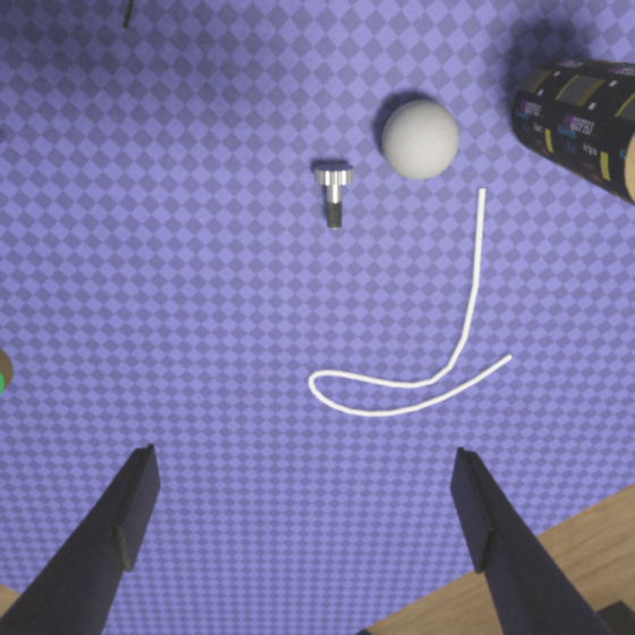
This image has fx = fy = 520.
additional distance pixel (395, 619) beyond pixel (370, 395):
1.209 m.
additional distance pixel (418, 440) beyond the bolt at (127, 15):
0.153 m.
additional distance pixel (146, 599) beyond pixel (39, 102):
0.224 m.
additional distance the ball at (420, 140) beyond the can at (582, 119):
0.048 m.
